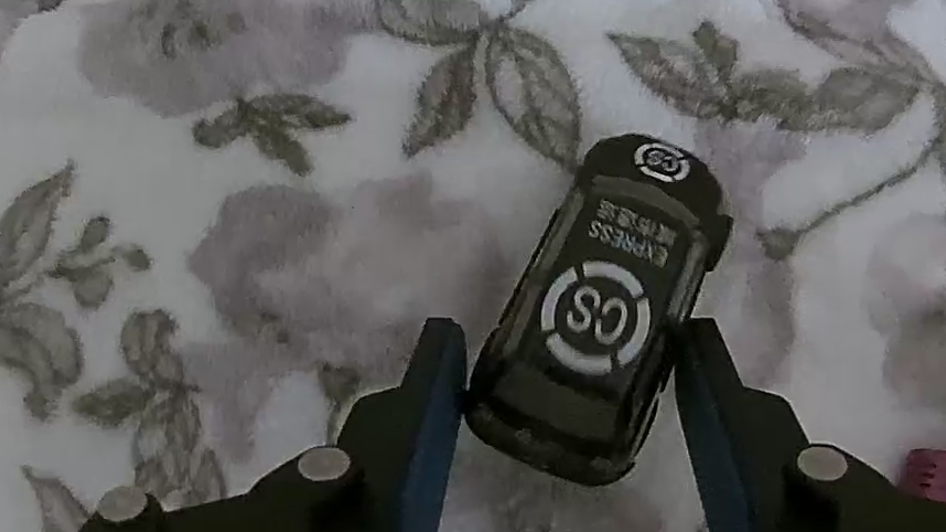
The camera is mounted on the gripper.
Prompt: In terms of the image's left and right, which way does the small black toy car at [569, 374] go to reach the flowered bedcover at [171, 11]?
Response: Left

Prompt: Measured from the flowered bedcover at [171, 11], is the small black toy car at [569, 374] up or down in the camera frame?
Response: Down

Prompt: Would the robot find the small black toy car at [569, 374] too wide for its fingers, which open to 12 mm?
Response: Yes

